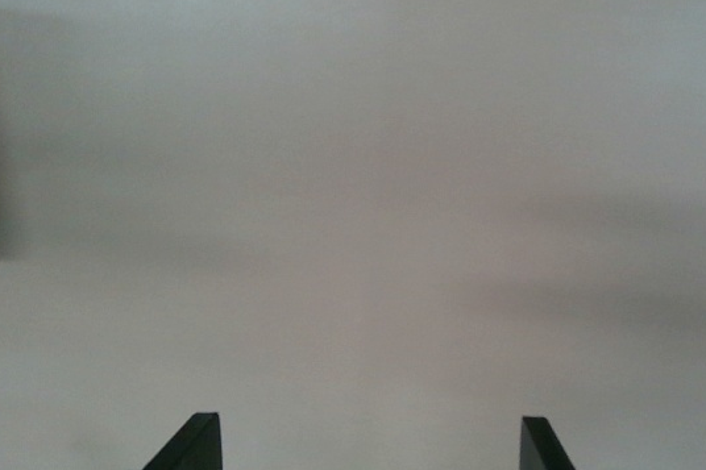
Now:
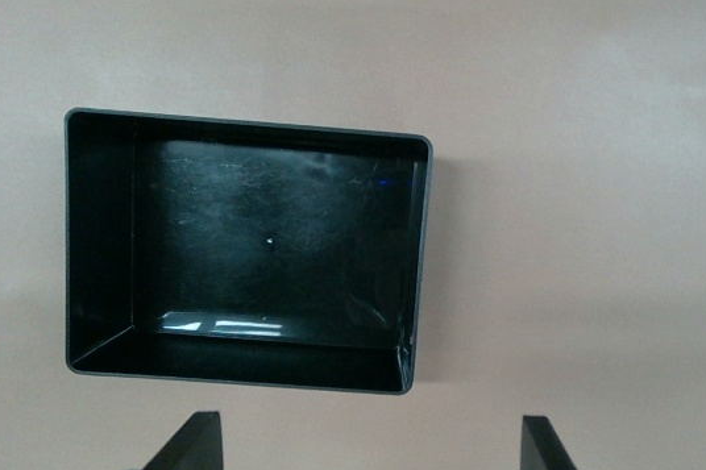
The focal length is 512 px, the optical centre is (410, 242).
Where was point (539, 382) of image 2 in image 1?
[659, 346]
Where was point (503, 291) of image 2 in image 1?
[639, 248]
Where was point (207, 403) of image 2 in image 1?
[303, 331]
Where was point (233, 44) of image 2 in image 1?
out of view
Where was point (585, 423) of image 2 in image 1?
[699, 392]
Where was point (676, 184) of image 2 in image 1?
out of view
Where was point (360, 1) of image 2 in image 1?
out of view
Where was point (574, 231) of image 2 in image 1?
out of view
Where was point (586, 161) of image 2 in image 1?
out of view
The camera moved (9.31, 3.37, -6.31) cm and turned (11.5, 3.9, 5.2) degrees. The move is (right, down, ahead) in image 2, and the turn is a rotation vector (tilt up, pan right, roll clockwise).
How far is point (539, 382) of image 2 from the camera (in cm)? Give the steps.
In image 1: (659, 346)
Lens distortion: small
With the camera's turn undone = (659, 346) rotated by (-11.5, -3.9, -5.2) degrees = (643, 431)
Shift in x = 643 - 539 = 104 px
Pixels from centre = 643 - 410 = 233 px
Depth = (focal length * move right - pixels from centre * move ahead) / shift = (512 * 9.31 - 233 * (-6.31)) / 104 = (4766.72 - (-1470.23)) / 104 = 6236.95 / 104 = 60.0 cm
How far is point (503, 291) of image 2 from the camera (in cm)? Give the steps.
In image 1: (639, 248)
Lens distortion: small
With the camera's turn undone = (639, 248) rotated by (-11.5, -3.9, -5.2) degrees = (606, 331)
Shift in x = 606 - 503 = 103 px
Pixels from centre = 606 - 410 = 196 px
Depth = (focal length * move right - pixels from centre * move ahead) / shift = (512 * 9.31 - 196 * (-6.31)) / 103 = (4766.72 - (-1236.76)) / 103 = 6003.48 / 103 = 58.3 cm
